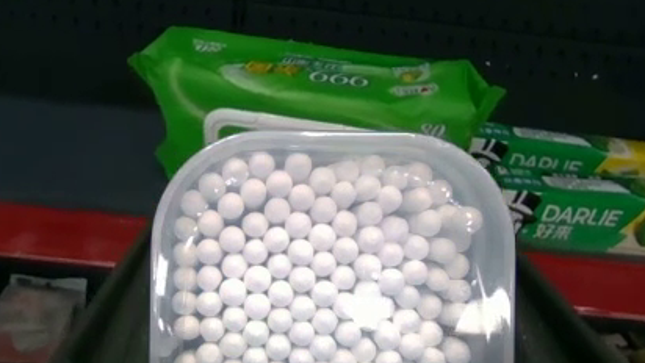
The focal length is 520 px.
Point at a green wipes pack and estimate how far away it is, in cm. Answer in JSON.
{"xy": [237, 82], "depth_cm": 29.7}
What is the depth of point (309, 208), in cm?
9.9
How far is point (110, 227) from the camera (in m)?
0.363
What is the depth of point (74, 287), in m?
0.799
